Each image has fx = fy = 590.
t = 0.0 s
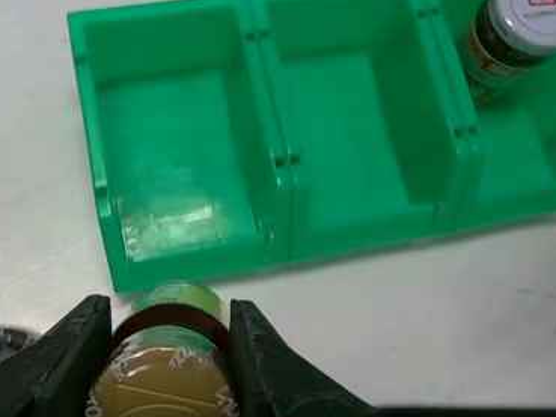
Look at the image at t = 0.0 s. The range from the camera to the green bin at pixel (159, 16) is 15.2 inches.
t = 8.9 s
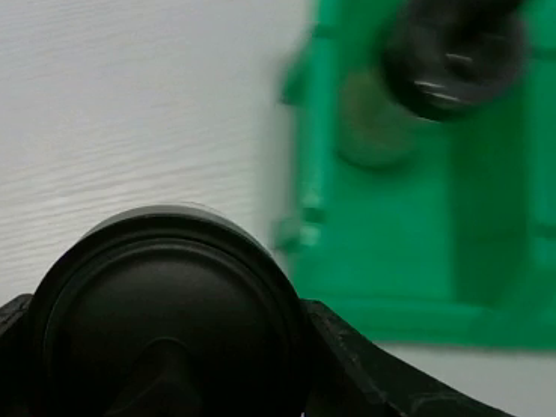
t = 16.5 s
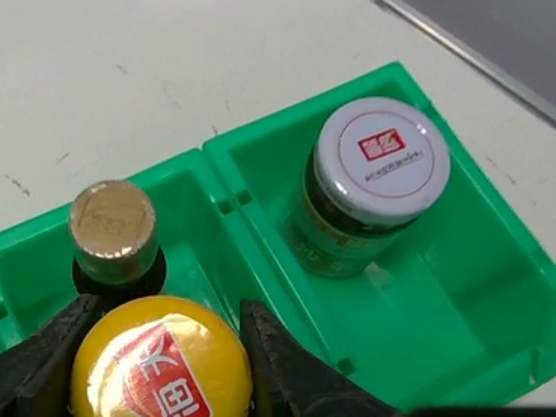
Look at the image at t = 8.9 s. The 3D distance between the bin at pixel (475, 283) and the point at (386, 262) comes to 2.0 inches.
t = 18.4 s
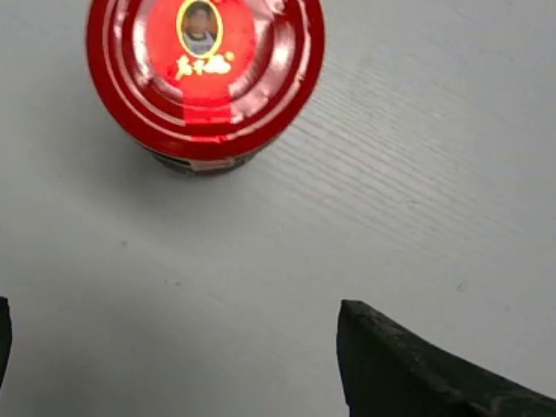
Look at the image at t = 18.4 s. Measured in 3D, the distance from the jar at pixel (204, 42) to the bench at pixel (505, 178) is 8.1 inches.
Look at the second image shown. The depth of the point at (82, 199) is 13.0 inches.
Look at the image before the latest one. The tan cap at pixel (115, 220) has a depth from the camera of 7.2 inches.
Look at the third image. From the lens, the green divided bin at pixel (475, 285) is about 13.4 inches away.
